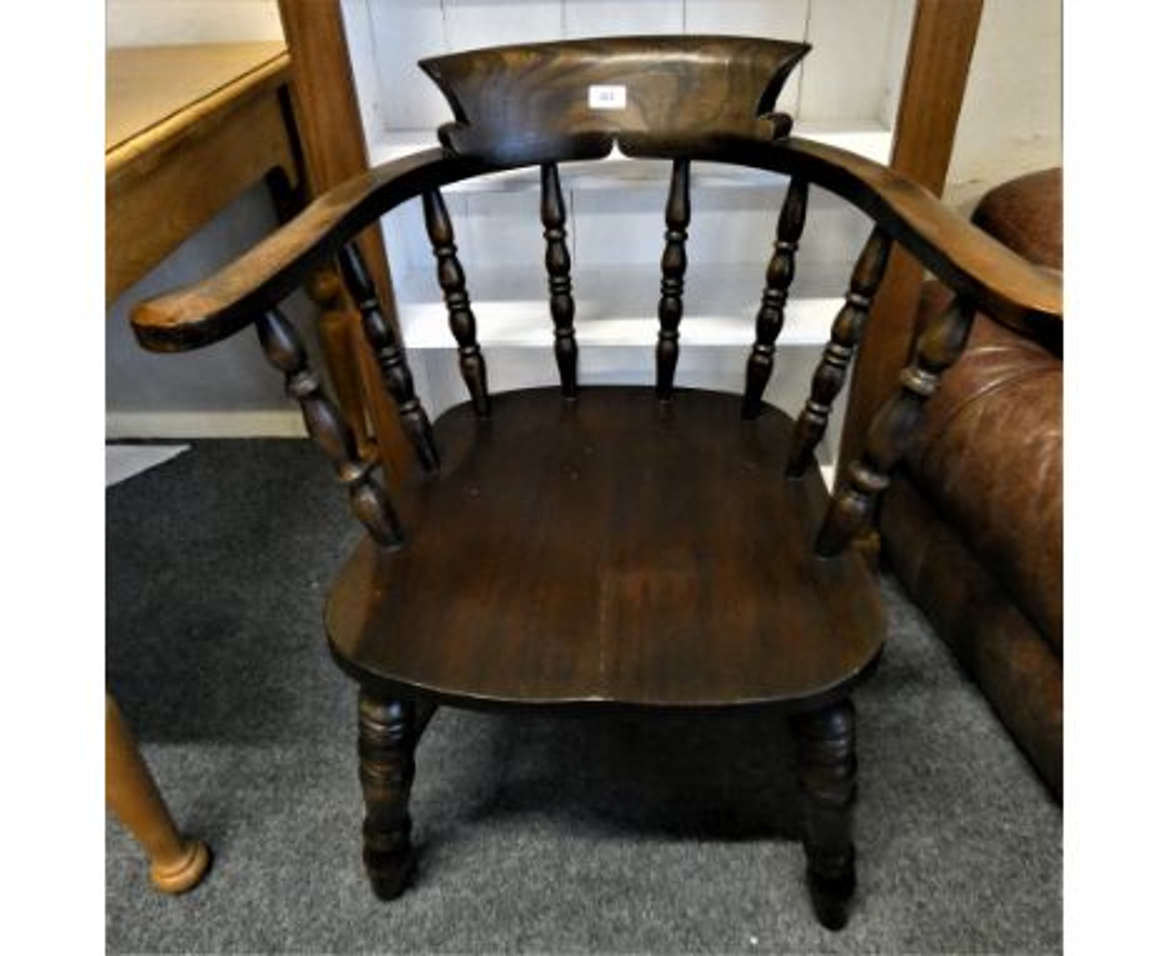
The distance from the camera to the wooden table @ (151,216) is 99 cm.
